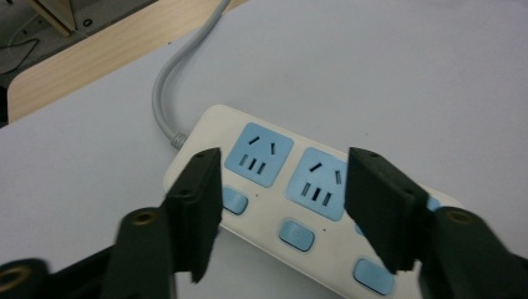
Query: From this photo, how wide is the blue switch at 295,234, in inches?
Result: That'd be about 0.4 inches.
